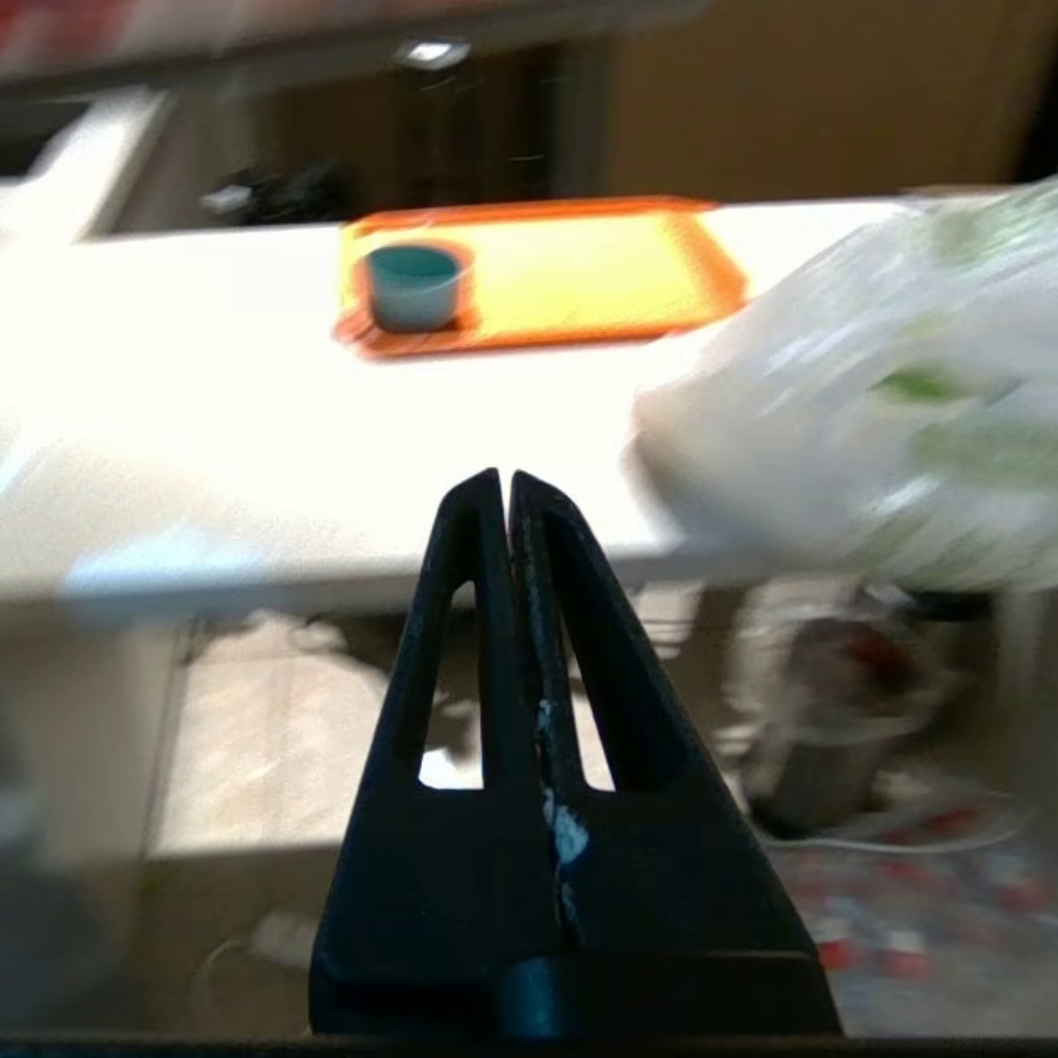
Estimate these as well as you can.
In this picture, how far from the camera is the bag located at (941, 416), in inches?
approximately 22.6 in
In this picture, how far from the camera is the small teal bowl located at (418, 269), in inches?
approximately 37.3 in
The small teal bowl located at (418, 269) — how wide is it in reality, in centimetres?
approximately 8.5 cm
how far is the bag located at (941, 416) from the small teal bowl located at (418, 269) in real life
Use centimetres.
approximately 53.0 cm
